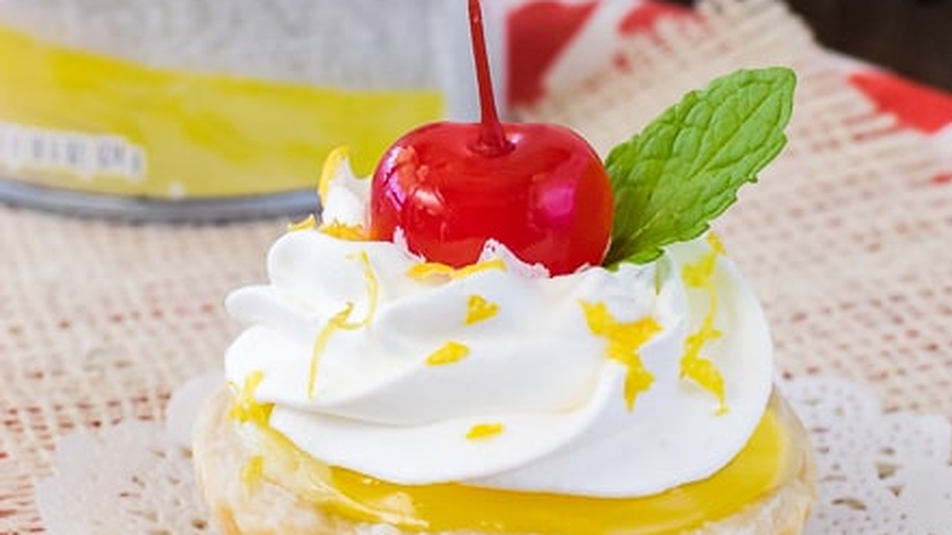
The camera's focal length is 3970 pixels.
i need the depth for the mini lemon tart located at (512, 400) The estimated depth of the mini lemon tart located at (512, 400) from the camera is 39.5 centimetres.
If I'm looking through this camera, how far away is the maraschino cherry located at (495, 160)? The maraschino cherry located at (495, 160) has a depth from the camera of 39.9 centimetres.
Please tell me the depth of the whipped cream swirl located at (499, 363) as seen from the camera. The whipped cream swirl located at (499, 363) lies at roughly 39.3 centimetres from the camera.
